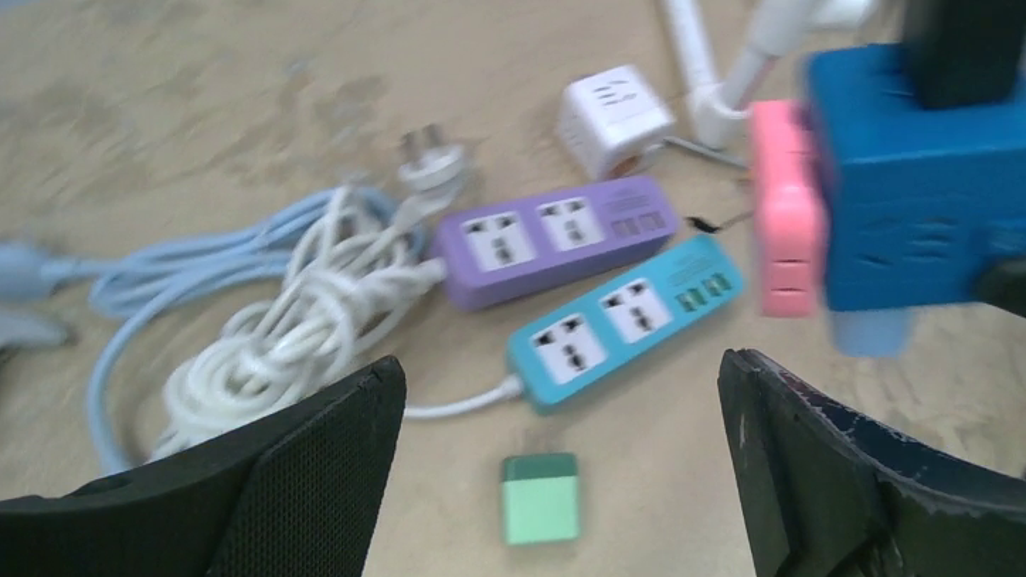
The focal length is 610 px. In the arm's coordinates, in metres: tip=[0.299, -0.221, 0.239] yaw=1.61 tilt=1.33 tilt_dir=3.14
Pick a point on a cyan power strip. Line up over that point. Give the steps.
Cyan power strip: pixel (576, 346)
Spot straight below the gripper: (518, 480)
Error right in the picture ~ 0.028 m
Error up in the picture ~ 0.075 m
Picture right, in the arm's axes = (cos(yaw), sin(yaw)) = (cos(1.61), sin(1.61)) = (-0.039, 0.999)
Picture up, in the arm's axes = (-sin(yaw), cos(yaw)) = (-0.999, -0.039)
Move = error right * picture right + error up * picture up = 0.028 * (-0.039, 0.999) + 0.075 * (-0.999, -0.039) = (-0.076, 0.025) m
Goal = tip + move = (0.299, -0.221) + (-0.076, 0.025) = (0.223, -0.196) m
Distance to move = sqrt((-0.076)**2 + 0.025**2) = 0.080 m
Already lined up (within 0.02 m)? 0.080 >= 0.02, so no
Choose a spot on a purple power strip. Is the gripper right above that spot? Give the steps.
Purple power strip: pixel (517, 247)
Spot straight below the gripper: (518, 480)
Error right in the picture ~ -0.010 m
Error up in the picture ~ 0.123 m
Picture right, in the arm's axes = (cos(yaw), sin(yaw)) = (cos(1.61), sin(1.61)) = (-0.039, 0.999)
Picture up, in the arm's axes = (-sin(yaw), cos(yaw)) = (-0.999, -0.039)
Move = error right * picture right + error up * picture up = -0.010 * (-0.039, 0.999) + 0.123 * (-0.999, -0.039) = (-0.122, -0.015) m
Goal = tip + move = (0.299, -0.221) + (-0.122, -0.015) = (0.177, -0.236) m
Distance to move = sqrt((-0.122)**2 + (-0.015)**2) = 0.123 m
Lined up (within 0.02 m)? 0.123 >= 0.02, so no
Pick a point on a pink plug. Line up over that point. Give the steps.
Pink plug: pixel (788, 209)
Spot straight below the gripper: (518, 480)
Error right in the picture ~ 0.059 m
Error up in the picture ~ 0.045 m
Picture right, in the arm's axes = (cos(yaw), sin(yaw)) = (cos(1.61), sin(1.61)) = (-0.039, 0.999)
Picture up, in the arm's axes = (-sin(yaw), cos(yaw)) = (-0.999, -0.039)
Move = error right * picture right + error up * picture up = 0.059 * (-0.039, 0.999) + 0.045 * (-0.999, -0.039) = (-0.047, 0.057) m
Goal = tip + move = (0.299, -0.221) + (-0.047, 0.057) = (0.252, -0.164) m
Distance to move = sqrt((-0.047)**2 + 0.057**2) = 0.074 m
Already lined up (within 0.02 m)? 0.074 >= 0.02, so no
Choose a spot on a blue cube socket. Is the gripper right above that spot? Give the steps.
Blue cube socket: pixel (947, 180)
Spot straight below the gripper: (518, 480)
Error right in the picture ~ 0.090 m
Error up in the picture ~ 0.041 m
Picture right, in the arm's axes = (cos(yaw), sin(yaw)) = (cos(1.61), sin(1.61)) = (-0.039, 0.999)
Picture up, in the arm's axes = (-sin(yaw), cos(yaw)) = (-0.999, -0.039)
Move = error right * picture right + error up * picture up = 0.090 * (-0.039, 0.999) + 0.041 * (-0.999, -0.039) = (-0.044, 0.088) m
Goal = tip + move = (0.299, -0.221) + (-0.044, 0.088) = (0.255, -0.133) m
Distance to move = sqrt((-0.044)**2 + 0.088**2) = 0.098 m
Lined up (within 0.02 m)? 0.098 >= 0.02, so no
